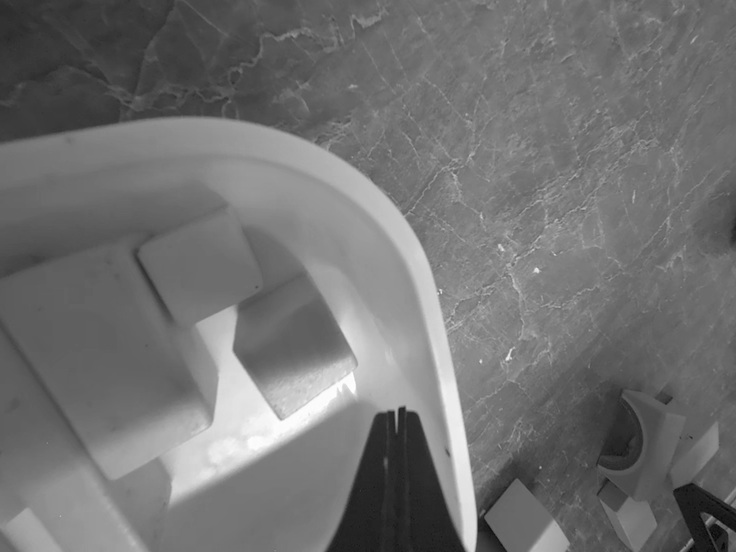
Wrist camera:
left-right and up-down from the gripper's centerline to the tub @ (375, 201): 0.004 m to the left, then 0.063 m up
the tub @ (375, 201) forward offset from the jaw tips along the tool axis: 0.007 m
